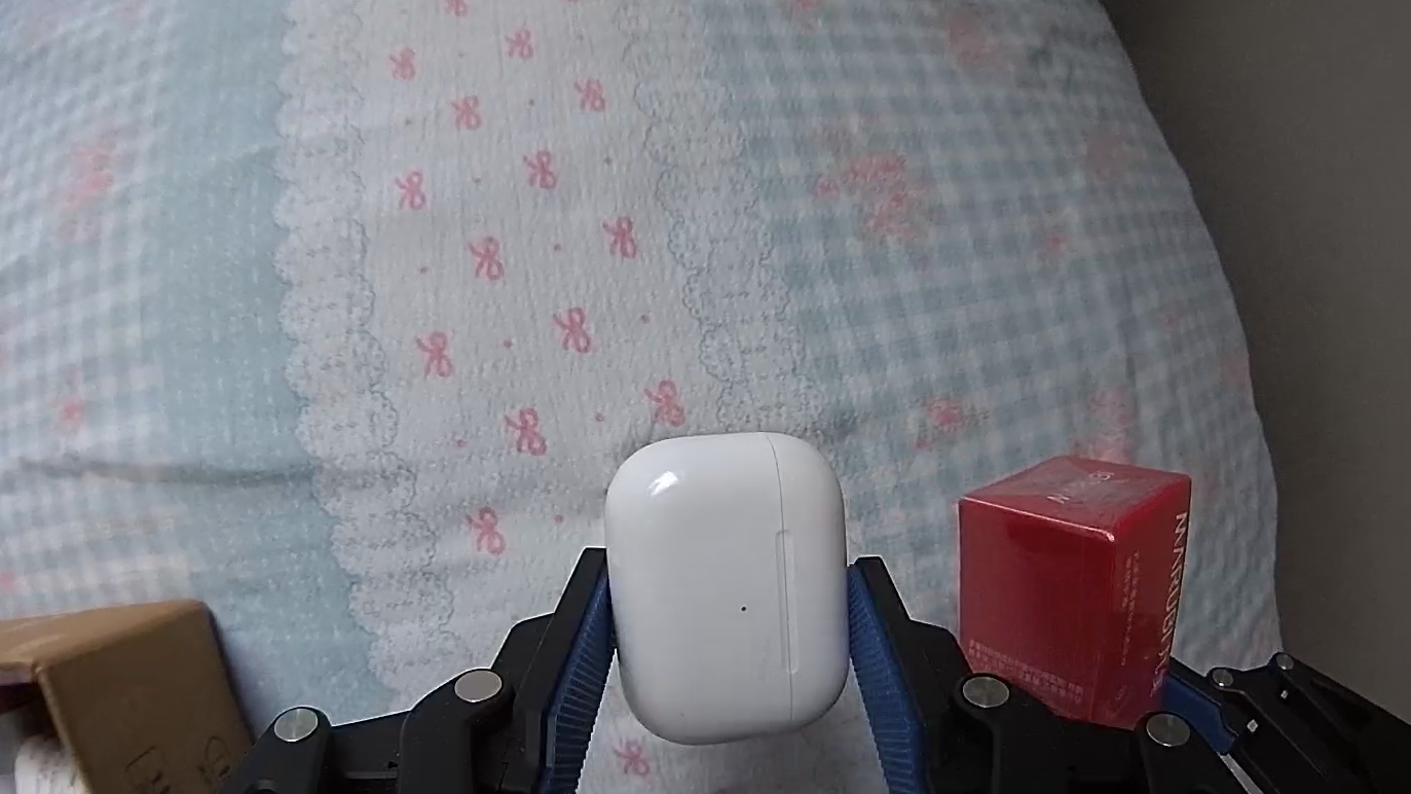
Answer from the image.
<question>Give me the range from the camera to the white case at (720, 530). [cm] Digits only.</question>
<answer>10.6</answer>
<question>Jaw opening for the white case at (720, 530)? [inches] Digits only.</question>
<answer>1.6</answer>
